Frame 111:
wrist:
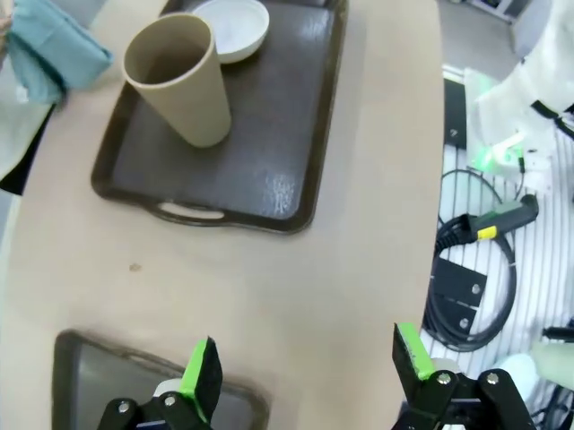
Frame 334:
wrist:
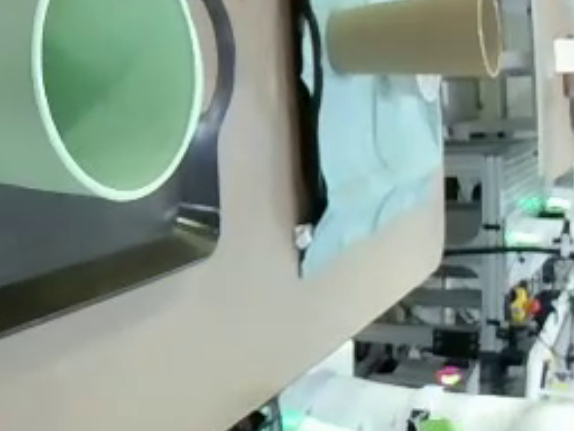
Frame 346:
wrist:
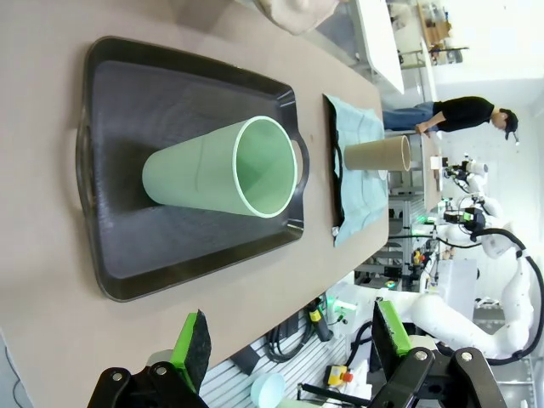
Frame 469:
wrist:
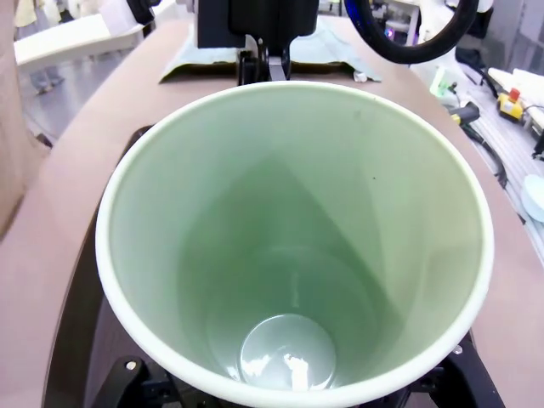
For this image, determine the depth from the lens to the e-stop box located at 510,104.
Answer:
717mm, roughly.
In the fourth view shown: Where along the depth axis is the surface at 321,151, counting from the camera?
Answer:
129mm or so.
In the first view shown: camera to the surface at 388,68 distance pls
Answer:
422mm from the camera.
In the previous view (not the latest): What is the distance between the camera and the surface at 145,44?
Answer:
It's about 300mm away.
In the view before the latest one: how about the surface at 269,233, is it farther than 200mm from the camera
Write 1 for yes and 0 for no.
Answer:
1
